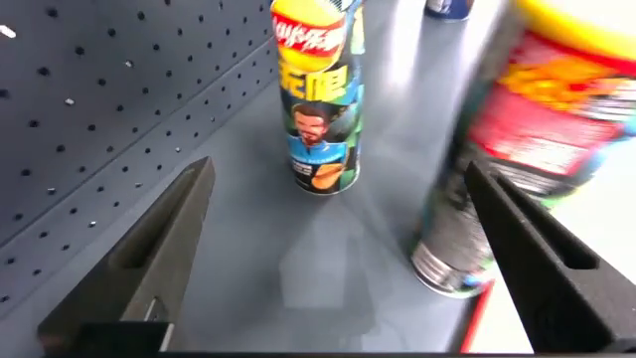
depth from camera for the back can at (320, 99)
Around 0.209 meters.
Estimate how far from the lens the spot at pixel (551, 33) is.
Roughly 0.098 meters.
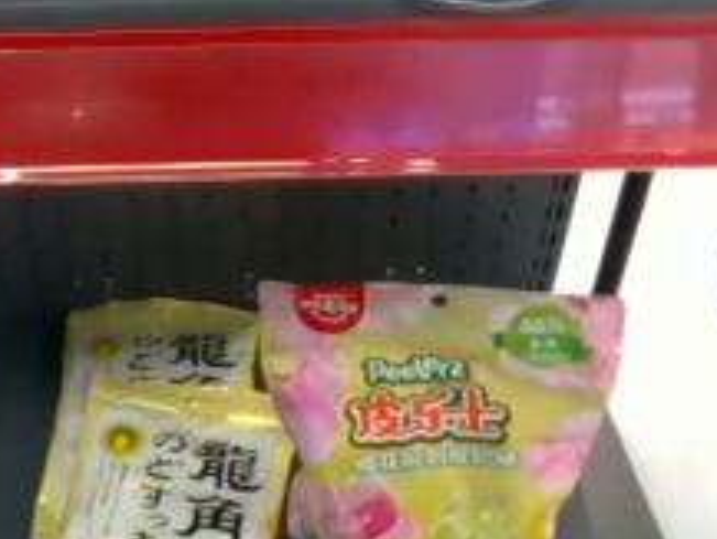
depth from camera for the green-pink bag at (444, 428)
Around 0.571 meters.
Estimate how far from the lens the spot at pixel (688, 153) is.
Roughly 0.307 meters.
